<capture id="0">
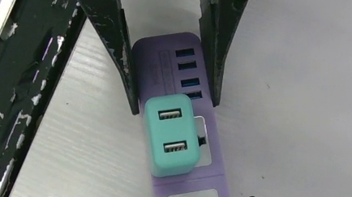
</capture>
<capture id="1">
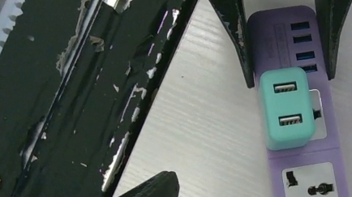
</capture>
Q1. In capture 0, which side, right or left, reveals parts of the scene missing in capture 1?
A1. right

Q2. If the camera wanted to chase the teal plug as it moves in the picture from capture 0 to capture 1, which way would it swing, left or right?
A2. right

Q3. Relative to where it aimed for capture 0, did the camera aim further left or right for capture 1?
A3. left

